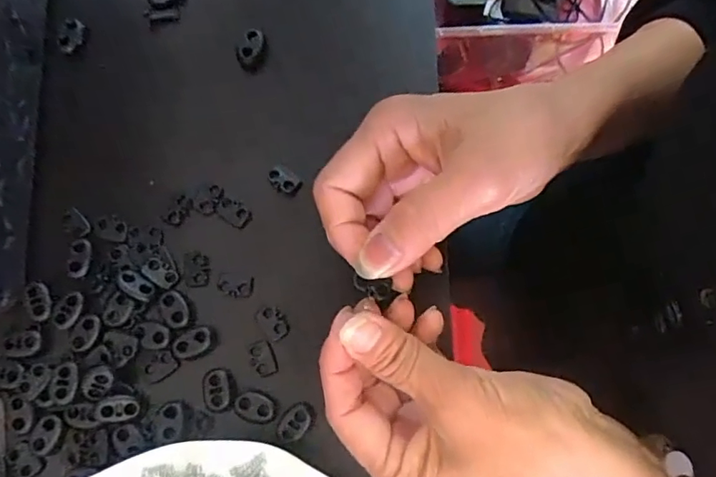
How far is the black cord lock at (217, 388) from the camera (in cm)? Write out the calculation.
Opposite edges: (217, 368), (217, 413)
Physical size ≈ 2.3 cm
Size in the image = 413 − 368 = 45 px
Focal length ≈ 550 px
Depth = focal length × physical size / size in the image = 550 × 2.3 / 45 = 28.1 cm
